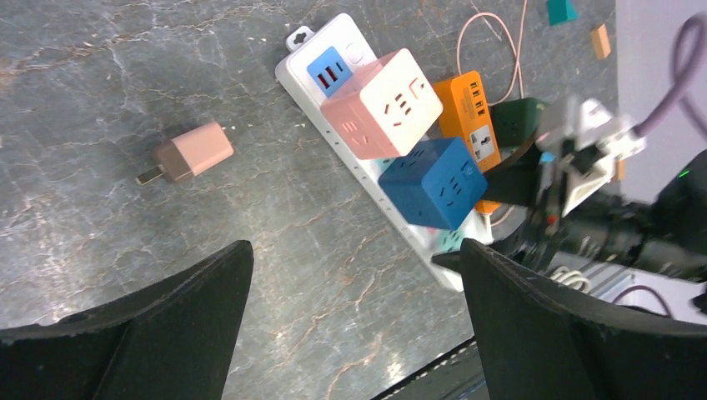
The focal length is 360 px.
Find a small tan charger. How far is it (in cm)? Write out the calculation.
Pixel: (199, 147)
Endpoints: (137, 181), (226, 136)
Span in the image = √((226 - 137)² + (181 - 136)²) = 100 px
True span ≈ 6.2 cm
Distance from the camera = focal length · true span / span in the image = 360 · 6.2 / 100 = 22.3 cm
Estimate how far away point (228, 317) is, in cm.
11.9
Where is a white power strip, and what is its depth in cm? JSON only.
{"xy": [339, 35], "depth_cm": 29.8}
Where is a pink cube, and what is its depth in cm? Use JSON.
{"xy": [381, 112], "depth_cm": 25.3}
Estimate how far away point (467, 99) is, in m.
0.39
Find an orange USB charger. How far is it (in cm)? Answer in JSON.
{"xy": [464, 118], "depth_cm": 38.4}
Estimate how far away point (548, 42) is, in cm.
52.1
